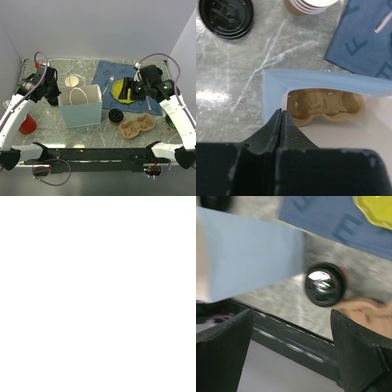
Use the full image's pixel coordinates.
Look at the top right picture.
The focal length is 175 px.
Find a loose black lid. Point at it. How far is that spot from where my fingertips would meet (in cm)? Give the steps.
Where the fingertips would meet: at (283, 114), depth ≈ 14.9 cm
Loose black lid: at (226, 9), depth ≈ 30.4 cm
Ahead = object depth - fingertip depth = 30.4 - 14.9 = 15.5 cm
Right of the fingertips ≈ -10.6 cm
Down from the fingertips ≈ -16.5 cm
Total distance = √(ahead² + right² + down²) = √(15.5² + (-10.6)² + (-16.5)²) = 25.0 cm
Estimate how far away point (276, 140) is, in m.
0.084
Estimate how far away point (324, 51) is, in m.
0.408
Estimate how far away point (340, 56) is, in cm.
40.7
